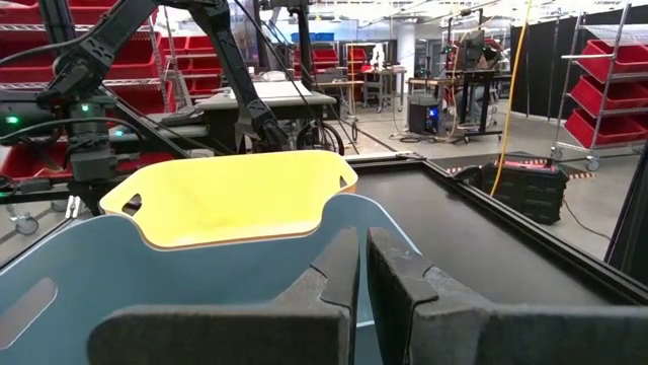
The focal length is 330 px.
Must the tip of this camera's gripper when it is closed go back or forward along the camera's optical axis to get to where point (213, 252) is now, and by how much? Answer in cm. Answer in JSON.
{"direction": "forward", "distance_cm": 23.0}

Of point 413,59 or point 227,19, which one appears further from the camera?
point 413,59

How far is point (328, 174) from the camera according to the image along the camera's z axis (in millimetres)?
502

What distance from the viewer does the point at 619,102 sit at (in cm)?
333.6

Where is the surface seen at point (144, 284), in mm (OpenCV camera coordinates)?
(-184, 101, 326)

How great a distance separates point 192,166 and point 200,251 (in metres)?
0.20

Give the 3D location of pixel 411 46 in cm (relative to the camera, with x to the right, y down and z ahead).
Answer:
(124.9, -205.8, 487.0)

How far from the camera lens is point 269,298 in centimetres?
36.0

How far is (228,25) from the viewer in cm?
61.7

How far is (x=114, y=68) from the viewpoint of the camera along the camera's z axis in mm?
2213

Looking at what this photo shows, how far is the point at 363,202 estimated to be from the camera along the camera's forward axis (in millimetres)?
315

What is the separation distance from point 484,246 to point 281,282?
30.9 cm

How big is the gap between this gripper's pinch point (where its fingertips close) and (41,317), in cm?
26.8

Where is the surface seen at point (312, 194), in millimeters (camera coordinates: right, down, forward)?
(-26, 17, 542)

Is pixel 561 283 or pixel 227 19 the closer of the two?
pixel 561 283

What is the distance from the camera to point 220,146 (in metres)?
1.17

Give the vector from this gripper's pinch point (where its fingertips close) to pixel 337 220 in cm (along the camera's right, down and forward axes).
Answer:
(-0.1, 1.9, 23.0)

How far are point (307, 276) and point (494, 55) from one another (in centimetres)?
471.4

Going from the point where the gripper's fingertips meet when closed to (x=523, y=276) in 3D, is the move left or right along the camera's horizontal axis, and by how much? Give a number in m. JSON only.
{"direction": "right", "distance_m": 0.241}

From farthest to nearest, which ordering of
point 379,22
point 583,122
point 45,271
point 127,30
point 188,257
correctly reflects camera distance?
point 379,22 > point 583,122 > point 127,30 > point 188,257 > point 45,271

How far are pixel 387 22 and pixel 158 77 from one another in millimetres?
3742

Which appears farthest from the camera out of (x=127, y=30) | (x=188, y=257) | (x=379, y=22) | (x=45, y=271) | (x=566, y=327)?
(x=379, y=22)

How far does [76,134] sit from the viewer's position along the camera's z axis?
501 mm

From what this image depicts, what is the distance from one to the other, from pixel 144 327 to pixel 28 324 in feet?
0.96

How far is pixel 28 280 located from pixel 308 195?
36.4cm

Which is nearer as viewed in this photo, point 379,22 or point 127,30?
point 127,30

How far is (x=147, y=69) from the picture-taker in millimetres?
2248
